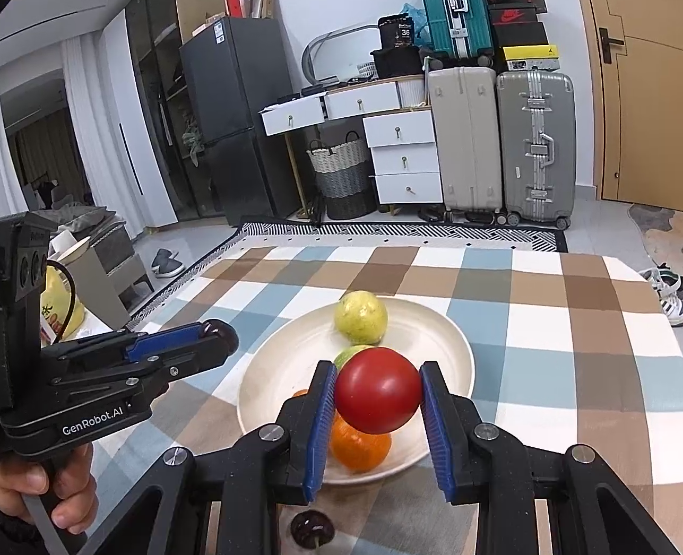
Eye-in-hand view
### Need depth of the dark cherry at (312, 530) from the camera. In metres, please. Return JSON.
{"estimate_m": 0.16}

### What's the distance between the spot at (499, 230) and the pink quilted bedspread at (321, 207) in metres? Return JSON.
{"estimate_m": null}

